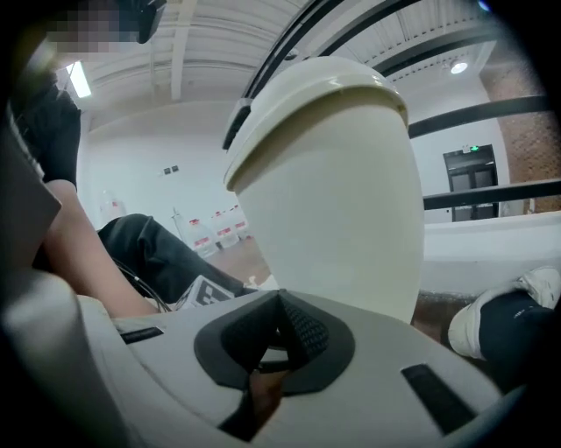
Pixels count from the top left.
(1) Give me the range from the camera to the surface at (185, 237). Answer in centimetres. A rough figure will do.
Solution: Somewhere near 178 cm.
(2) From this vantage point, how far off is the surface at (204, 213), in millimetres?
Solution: About 1945 mm.
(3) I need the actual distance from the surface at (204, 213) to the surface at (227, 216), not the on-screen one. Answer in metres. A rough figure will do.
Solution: Just about 0.37 m.
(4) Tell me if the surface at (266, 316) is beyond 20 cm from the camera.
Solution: no
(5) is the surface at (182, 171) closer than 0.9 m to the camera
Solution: no
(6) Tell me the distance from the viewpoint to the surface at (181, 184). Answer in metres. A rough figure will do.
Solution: Roughly 1.79 m.
